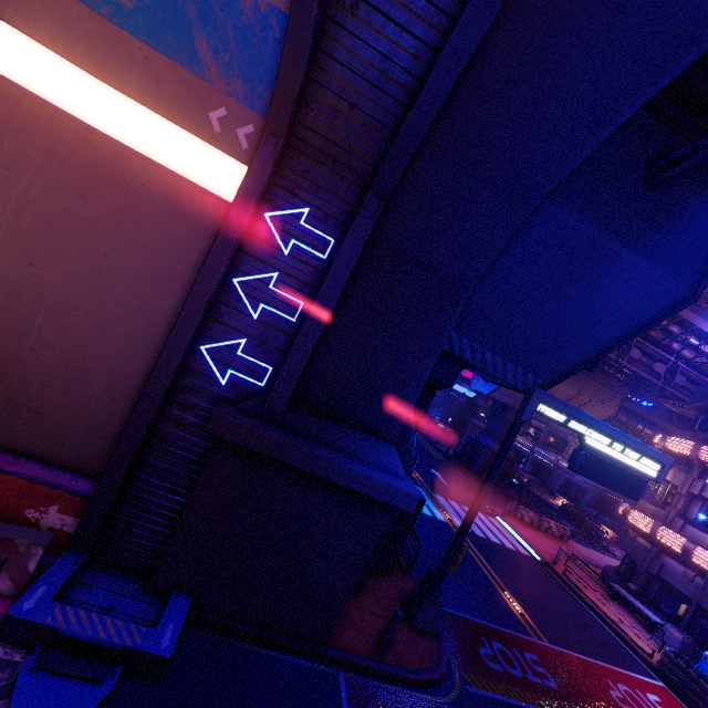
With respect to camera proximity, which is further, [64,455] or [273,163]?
[64,455]

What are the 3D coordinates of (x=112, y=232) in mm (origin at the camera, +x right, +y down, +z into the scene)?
(-4673, -2342, 6844)

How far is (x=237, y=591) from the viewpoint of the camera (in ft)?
23.5

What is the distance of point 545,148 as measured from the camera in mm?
6000

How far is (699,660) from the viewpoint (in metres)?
14.7

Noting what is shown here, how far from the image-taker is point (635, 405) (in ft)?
112

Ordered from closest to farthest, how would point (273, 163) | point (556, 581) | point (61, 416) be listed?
point (273, 163) → point (61, 416) → point (556, 581)

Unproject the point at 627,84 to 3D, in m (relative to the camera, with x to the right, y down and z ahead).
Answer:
(3.89, -3.83, 5.03)

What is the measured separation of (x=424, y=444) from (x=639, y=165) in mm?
33454

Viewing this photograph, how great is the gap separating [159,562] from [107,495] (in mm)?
1640

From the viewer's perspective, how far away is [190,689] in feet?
19.1

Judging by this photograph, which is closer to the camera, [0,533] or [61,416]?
[0,533]

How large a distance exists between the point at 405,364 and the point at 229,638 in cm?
650

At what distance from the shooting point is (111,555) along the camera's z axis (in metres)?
7.01

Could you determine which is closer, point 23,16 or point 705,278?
point 23,16

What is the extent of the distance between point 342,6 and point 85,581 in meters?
10.4

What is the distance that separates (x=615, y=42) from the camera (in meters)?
4.70

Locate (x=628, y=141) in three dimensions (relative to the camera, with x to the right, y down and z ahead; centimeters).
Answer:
(595, -461, 766)

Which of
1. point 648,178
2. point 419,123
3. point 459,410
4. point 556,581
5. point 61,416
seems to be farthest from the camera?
point 459,410

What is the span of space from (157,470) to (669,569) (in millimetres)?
24357

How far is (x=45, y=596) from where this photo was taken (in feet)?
18.8

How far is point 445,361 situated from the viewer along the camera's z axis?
11.3 metres

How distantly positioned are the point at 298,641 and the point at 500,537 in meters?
17.0
